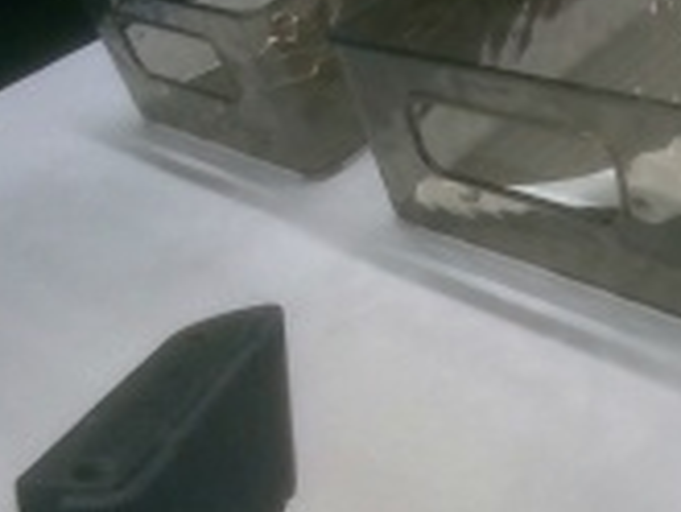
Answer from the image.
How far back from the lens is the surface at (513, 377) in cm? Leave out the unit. 26.5
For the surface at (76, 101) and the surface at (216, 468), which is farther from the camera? surface at (76, 101)
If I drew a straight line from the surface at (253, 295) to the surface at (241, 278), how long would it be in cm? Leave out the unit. 1.3
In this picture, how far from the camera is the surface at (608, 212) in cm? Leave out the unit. 25.4
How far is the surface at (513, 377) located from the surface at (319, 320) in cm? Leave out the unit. 7.9
